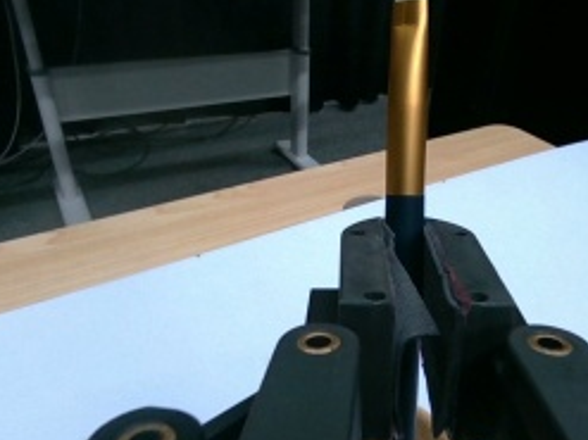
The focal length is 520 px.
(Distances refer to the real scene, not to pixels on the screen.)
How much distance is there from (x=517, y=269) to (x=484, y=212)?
0.066m

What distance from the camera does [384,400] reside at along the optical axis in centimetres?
7.6

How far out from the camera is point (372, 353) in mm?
76

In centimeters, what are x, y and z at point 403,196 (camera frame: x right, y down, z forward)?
(2.4, -0.5, 11.1)

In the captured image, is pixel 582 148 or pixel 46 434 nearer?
pixel 46 434

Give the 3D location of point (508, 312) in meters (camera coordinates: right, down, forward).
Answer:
(0.032, 0.014, 0.075)

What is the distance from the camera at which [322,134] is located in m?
2.167

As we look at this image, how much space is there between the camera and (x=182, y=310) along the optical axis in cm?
28.0

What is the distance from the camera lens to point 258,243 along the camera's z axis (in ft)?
1.083

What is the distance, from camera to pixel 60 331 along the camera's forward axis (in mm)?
266

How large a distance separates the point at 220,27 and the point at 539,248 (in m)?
1.503

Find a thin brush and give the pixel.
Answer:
(408, 98)

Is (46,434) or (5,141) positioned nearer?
(46,434)

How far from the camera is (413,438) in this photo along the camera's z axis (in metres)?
0.090

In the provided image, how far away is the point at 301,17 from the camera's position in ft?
5.231

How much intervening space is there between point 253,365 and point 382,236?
0.163 metres

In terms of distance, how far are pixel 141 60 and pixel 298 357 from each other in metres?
1.642

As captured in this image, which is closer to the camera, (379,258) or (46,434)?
(379,258)
